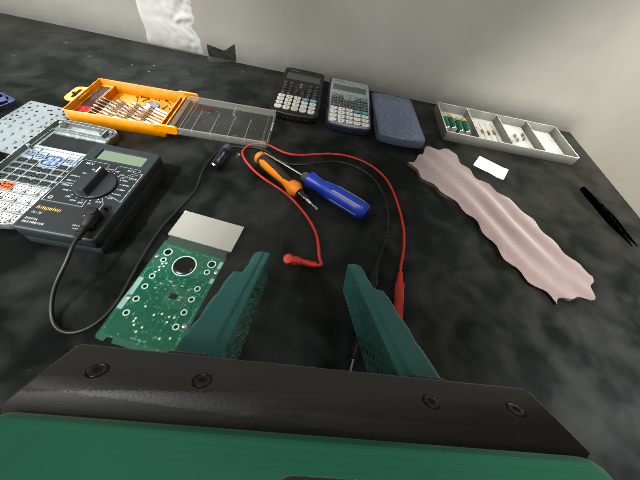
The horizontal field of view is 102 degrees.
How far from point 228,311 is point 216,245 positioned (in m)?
0.162

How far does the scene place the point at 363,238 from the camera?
0.296 meters

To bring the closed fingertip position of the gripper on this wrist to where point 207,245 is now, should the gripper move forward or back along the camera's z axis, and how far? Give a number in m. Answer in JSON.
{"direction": "forward", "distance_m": 0.052}

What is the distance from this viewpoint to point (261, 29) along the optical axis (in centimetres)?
45.1

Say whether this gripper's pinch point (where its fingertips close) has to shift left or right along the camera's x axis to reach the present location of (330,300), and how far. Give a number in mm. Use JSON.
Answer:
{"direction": "right", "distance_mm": 20}

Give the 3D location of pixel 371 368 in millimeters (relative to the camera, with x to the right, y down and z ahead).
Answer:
(24, 59, 120)

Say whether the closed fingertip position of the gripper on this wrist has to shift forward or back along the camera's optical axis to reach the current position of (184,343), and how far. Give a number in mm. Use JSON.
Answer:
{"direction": "back", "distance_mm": 117}

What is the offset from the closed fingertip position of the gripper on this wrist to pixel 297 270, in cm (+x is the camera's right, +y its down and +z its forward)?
(-1.2, 0.5, 5.4)

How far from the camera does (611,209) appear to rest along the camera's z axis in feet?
1.320

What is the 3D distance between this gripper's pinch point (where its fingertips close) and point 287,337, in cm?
6.2

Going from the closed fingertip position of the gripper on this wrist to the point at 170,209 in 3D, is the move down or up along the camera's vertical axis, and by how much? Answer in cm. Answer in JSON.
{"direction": "up", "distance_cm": 5.8}

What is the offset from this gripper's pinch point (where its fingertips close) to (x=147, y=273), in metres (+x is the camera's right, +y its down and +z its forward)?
(-0.145, 0.005, 0.028)

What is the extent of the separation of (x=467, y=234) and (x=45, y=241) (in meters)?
0.436

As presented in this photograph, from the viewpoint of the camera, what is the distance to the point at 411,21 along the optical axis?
42.3 centimetres

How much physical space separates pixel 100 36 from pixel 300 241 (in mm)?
560

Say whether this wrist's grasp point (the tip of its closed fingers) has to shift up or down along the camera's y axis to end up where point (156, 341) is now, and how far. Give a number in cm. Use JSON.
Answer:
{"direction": "down", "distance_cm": 5.4}

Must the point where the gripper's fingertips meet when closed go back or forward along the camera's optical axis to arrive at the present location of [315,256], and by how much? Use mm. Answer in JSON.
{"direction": "forward", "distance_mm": 66}

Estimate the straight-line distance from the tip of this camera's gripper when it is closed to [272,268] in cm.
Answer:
6.3

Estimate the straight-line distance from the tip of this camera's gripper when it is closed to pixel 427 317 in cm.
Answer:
13.2

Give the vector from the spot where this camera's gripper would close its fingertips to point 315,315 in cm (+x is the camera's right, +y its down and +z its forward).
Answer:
(0.6, 4.3, 3.0)
